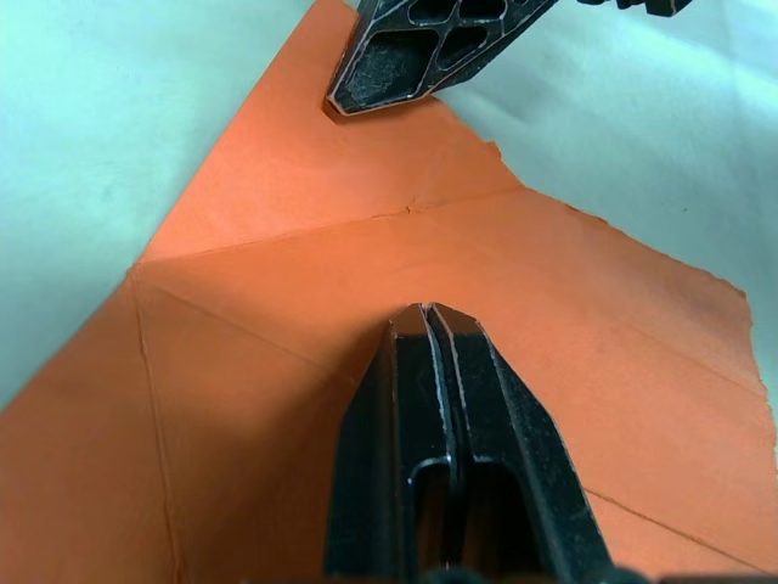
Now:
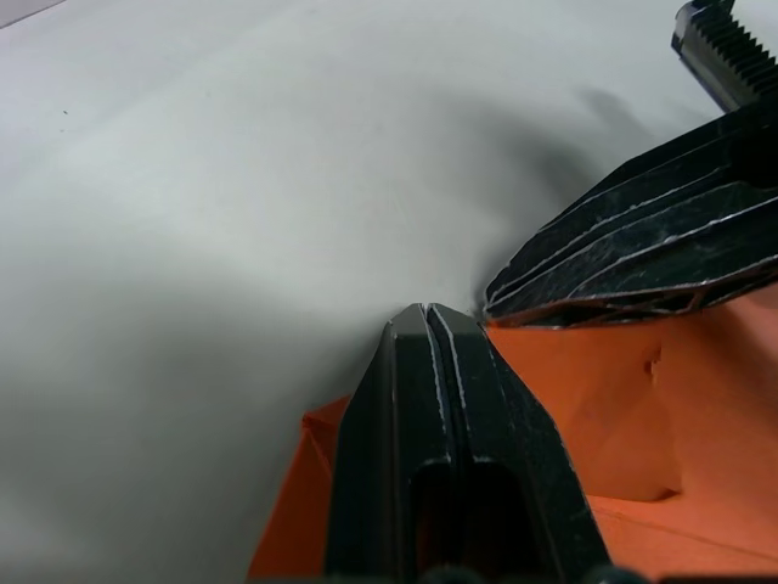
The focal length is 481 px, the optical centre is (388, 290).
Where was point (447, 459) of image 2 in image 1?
on the gripper
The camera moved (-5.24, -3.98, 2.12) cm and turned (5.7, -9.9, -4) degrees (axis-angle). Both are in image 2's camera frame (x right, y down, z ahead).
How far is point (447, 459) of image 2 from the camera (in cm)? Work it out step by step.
In image 1: it moves with the camera, so can't triangulate
Estimated depth ≈ 5.8 cm
